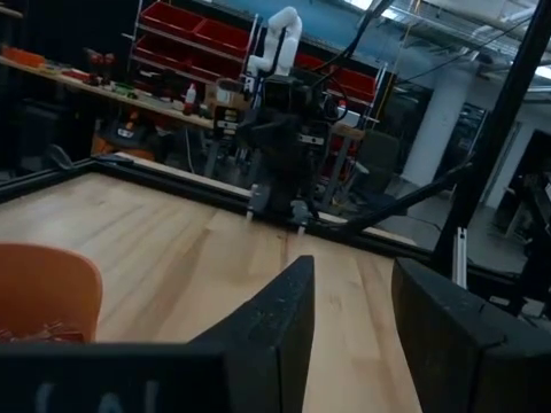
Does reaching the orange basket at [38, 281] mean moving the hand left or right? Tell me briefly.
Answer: The orange basket at [38, 281]? left.
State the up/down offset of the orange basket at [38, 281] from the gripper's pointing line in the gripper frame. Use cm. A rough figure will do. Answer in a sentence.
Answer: Moving 6 centimetres down aligns it.
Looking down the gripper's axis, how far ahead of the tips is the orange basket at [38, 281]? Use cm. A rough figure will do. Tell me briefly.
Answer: Approximately 10 centimetres.
